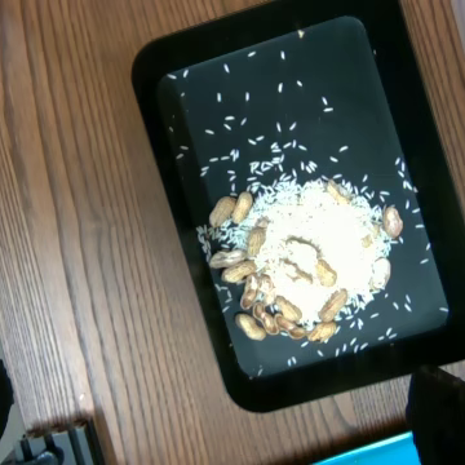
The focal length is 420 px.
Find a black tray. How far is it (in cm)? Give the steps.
Pixel: (351, 62)
Edge pixels: (179, 237), (444, 157)
Size in pixels = sqrt((444 - 179)^2 + (237 - 157)^2) = 277 px
Real size: about 19.2 cm
Depth = focal length * real size / size in pixels = 420 * 19.2 / 277 = 29.1 cm
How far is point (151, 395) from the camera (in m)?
0.338
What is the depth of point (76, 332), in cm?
34.0
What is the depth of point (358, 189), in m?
0.317
